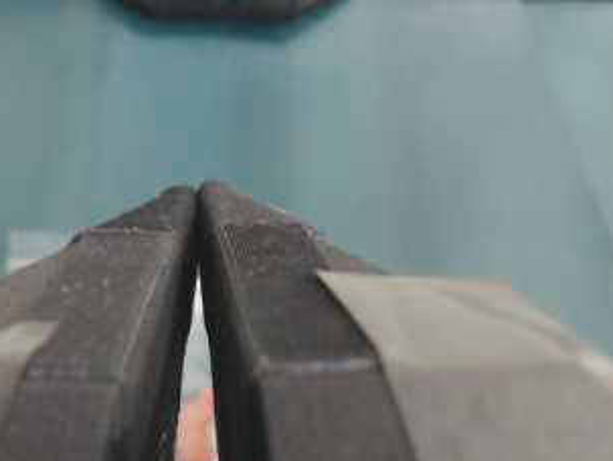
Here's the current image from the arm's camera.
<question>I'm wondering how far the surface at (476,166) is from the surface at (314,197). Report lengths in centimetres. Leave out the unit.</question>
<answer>9.2</answer>
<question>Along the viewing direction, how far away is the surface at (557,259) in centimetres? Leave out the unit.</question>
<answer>62.2</answer>
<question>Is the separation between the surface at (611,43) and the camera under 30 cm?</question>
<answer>no</answer>
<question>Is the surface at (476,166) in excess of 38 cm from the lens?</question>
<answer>yes</answer>
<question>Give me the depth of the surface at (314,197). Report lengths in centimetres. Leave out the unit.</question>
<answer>65.2</answer>
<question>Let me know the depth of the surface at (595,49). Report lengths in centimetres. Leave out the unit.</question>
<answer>79.6</answer>
